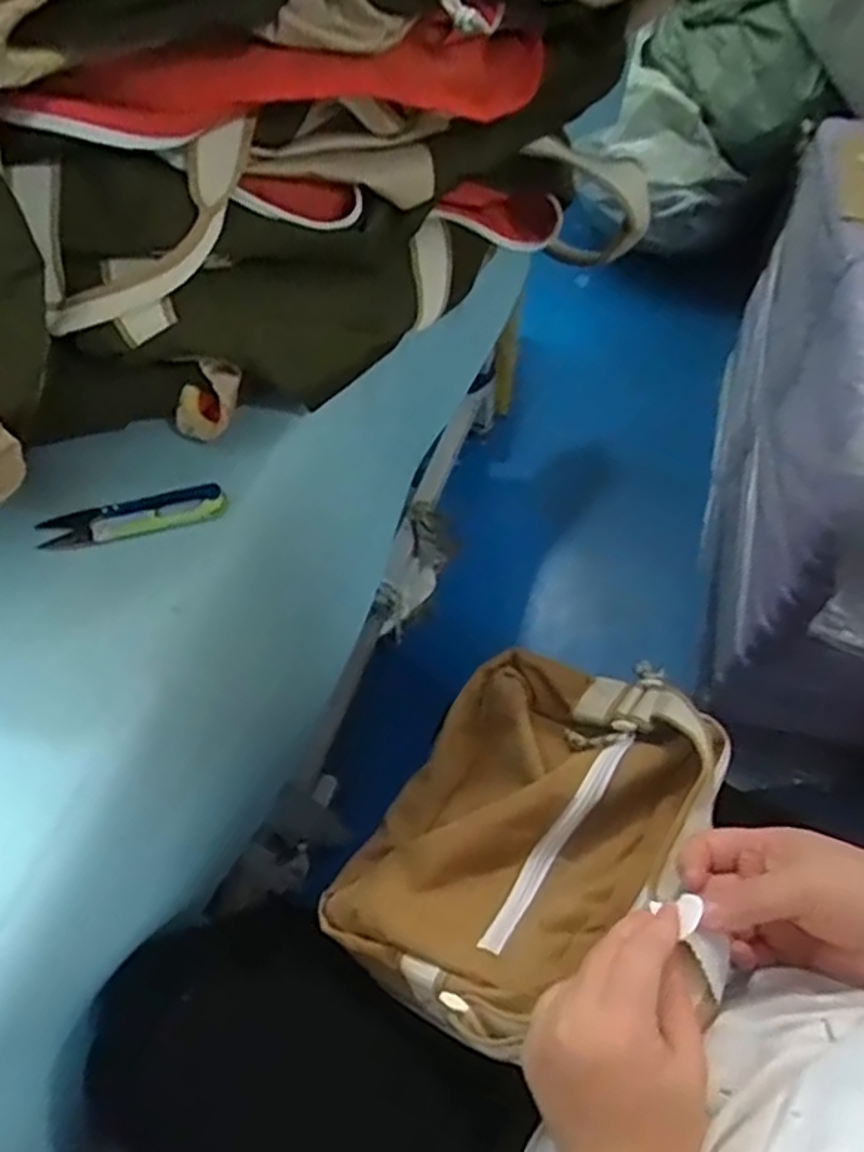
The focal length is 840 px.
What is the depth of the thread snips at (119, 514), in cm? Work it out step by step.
Opposite edges: (39, 544), (227, 504)
Physical span ~ 12.0 cm
Apparent span = sqrt((227 - 39)**2 + (544 - 504)**2) = 192 px
Distance from the camera = focal length * physical span / apparent span = 840 * 12.0 / 192 = 52.5 cm
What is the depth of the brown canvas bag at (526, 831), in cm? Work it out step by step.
Opposite edges: (655, 673), (422, 1018)
Physical span ~ 28.6 cm
Apparent span = sqrt((655 - 422)**2 + (1018 - 673)**2) = 416 px
Distance from the camera = focal length * physical span / apparent span = 840 * 28.6 / 416 = 57.8 cm
